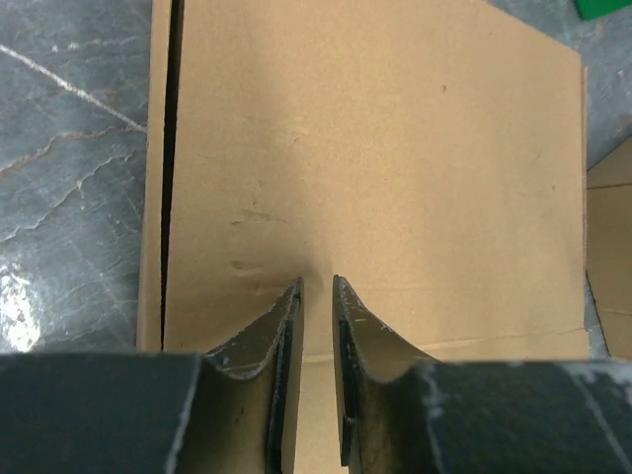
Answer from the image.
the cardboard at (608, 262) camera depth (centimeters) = 34.6
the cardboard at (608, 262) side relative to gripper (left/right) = right
